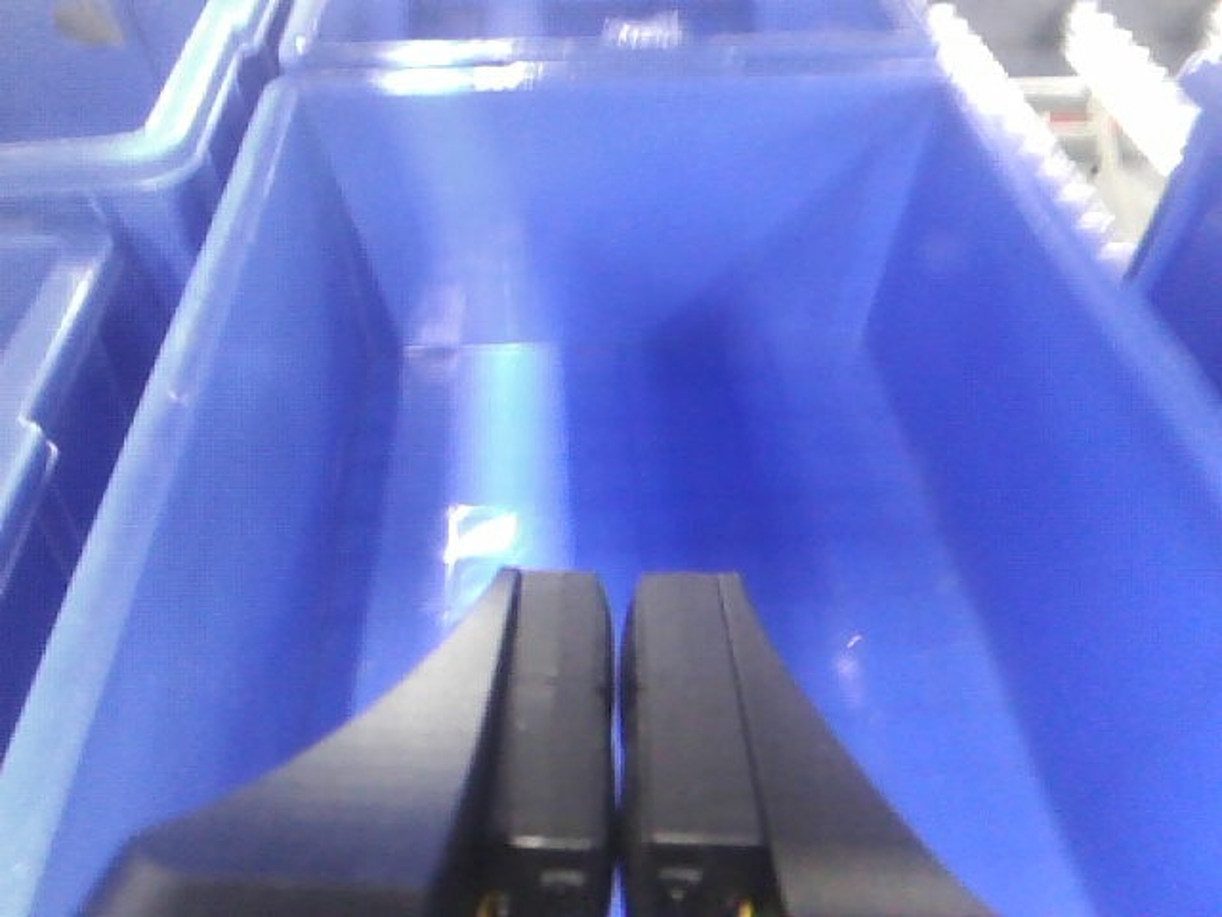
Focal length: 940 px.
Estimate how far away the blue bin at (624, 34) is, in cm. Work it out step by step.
Actual span ≈ 34.4 cm
Endpoints: (285, 34), (925, 34)
Apparent span = 925 - 285 = 640 px
Depth = focal length × actual span / apparent span = 940 × 34.4 / 640 = 50.5 cm
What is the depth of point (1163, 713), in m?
0.318
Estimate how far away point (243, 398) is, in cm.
35.5
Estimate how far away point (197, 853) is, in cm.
6.2
